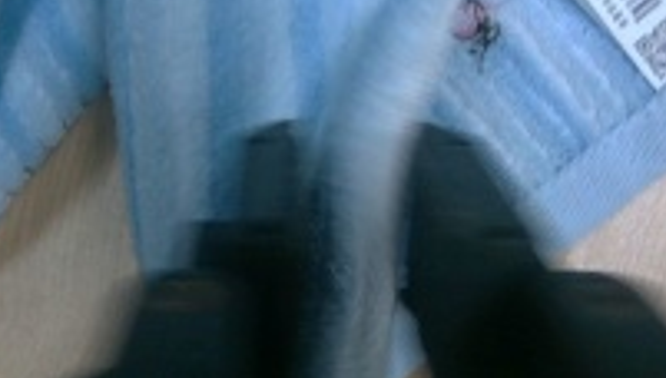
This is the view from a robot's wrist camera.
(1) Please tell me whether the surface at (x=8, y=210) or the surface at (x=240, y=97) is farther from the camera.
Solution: The surface at (x=8, y=210)
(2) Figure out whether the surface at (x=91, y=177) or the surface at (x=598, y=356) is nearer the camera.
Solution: The surface at (x=598, y=356)
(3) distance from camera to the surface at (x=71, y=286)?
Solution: Around 16.7 cm
